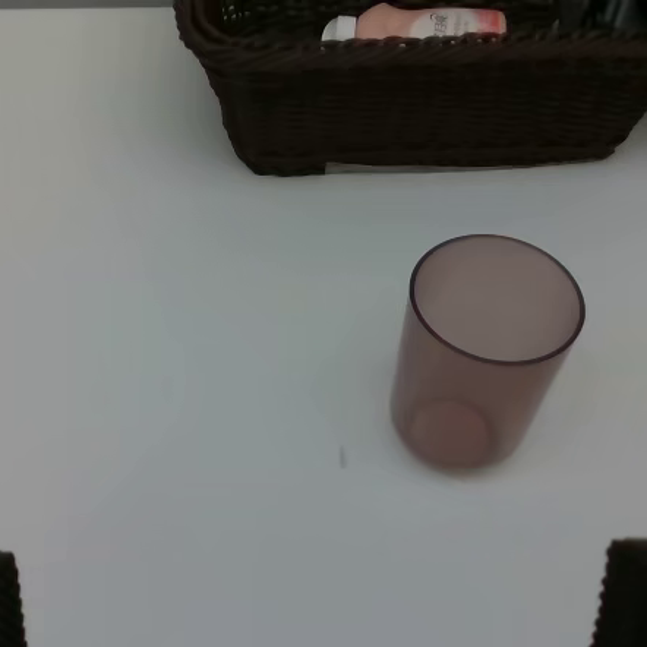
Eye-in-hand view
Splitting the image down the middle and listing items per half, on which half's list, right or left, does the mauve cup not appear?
left
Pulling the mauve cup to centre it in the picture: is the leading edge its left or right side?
left
